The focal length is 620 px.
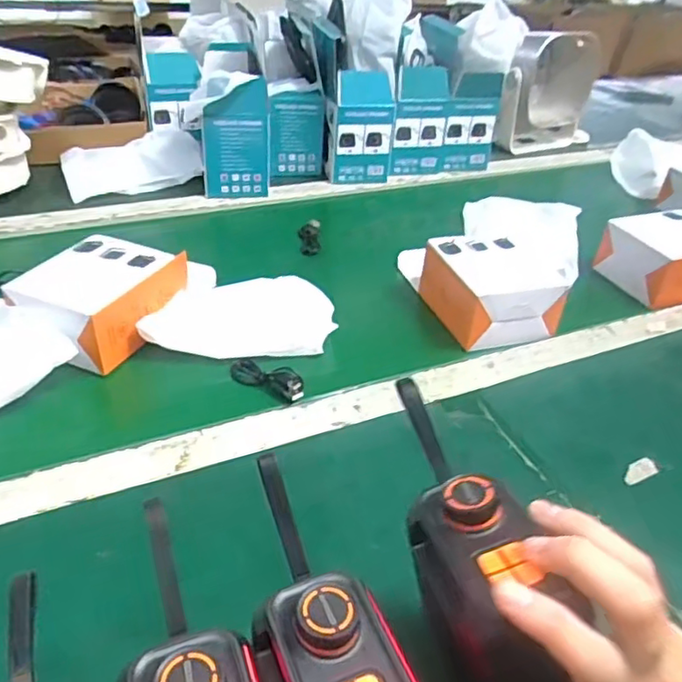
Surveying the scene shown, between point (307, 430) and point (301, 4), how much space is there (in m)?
0.802

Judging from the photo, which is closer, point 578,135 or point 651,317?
point 651,317

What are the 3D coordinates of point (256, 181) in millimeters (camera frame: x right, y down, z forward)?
(-115, -218, 842)

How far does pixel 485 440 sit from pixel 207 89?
0.550 m

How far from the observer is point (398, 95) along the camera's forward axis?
89.6 centimetres

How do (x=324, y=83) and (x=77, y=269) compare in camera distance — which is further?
(x=324, y=83)

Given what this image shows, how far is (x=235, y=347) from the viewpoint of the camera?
55.1 cm

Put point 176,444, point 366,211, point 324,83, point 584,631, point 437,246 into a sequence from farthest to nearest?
point 366,211
point 324,83
point 437,246
point 176,444
point 584,631

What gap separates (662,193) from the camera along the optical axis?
3.056 feet

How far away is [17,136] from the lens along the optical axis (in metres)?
0.776

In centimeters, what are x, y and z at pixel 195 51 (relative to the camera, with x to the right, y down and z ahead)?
(-23.2, -46.1, 98.1)

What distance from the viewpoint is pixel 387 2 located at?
822 millimetres

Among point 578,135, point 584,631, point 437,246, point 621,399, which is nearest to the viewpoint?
point 584,631

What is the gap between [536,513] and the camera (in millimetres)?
271

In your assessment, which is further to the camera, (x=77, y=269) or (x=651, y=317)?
(x=651, y=317)

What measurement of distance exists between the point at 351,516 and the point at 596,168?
0.877m

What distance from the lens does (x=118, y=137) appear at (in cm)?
88.8

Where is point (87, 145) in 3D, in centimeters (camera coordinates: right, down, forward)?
(-36.1, -27.7, 87.7)

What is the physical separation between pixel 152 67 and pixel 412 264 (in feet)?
1.974

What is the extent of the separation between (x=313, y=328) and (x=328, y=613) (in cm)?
35.5

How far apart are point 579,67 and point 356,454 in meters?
0.936

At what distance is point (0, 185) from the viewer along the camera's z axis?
76.8cm

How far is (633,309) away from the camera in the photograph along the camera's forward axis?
29.76 inches
